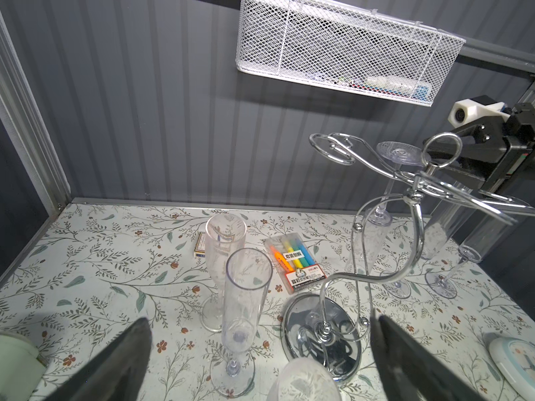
Is the target, the highlighter pack at (300, 272), left or right of where the fingers are?
=> right
How far past the fingertips, in the pointing direction, is the highlighter pack at (300, 272) (m)? A rough figure will do.
=> 0.32
